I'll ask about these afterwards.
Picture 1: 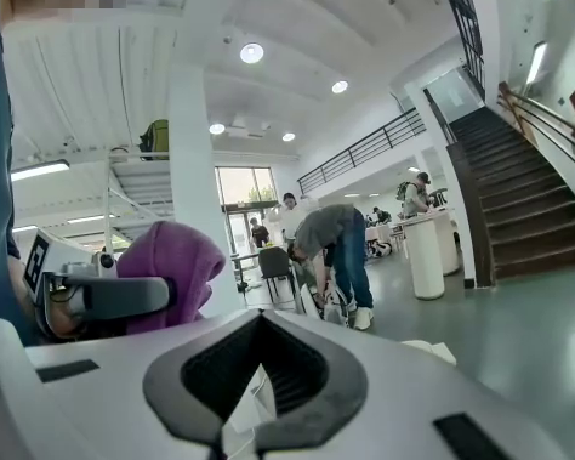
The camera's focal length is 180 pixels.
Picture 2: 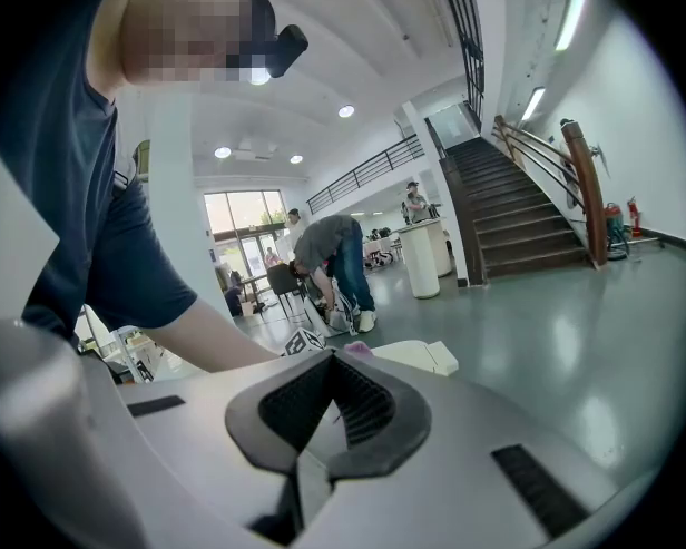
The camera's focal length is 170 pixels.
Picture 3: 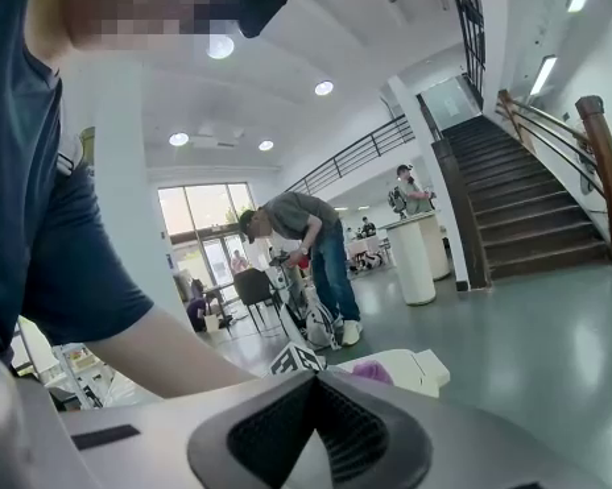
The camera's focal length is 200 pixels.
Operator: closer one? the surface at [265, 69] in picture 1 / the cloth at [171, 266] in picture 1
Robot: cloth at [171, 266] in picture 1
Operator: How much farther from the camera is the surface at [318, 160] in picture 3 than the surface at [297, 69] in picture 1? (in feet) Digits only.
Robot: 9.0
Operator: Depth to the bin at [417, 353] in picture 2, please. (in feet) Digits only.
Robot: 1.5
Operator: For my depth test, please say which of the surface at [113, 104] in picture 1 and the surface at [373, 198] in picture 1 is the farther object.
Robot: surface at [373, 198] in picture 1
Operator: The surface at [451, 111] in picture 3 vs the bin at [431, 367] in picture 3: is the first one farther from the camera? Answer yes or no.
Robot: yes
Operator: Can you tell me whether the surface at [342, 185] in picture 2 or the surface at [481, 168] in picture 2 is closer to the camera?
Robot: surface at [481, 168] in picture 2
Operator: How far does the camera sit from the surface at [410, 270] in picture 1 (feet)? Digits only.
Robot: 8.1
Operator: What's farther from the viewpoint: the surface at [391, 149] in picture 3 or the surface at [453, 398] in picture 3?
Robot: surface at [391, 149] in picture 3
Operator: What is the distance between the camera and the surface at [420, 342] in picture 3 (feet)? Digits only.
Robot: 3.3
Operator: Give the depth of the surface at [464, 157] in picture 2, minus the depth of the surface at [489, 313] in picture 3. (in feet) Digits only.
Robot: 6.7
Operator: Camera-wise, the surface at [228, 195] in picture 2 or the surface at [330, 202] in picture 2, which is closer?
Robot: surface at [228, 195] in picture 2
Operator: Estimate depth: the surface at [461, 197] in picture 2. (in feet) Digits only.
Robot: 4.3
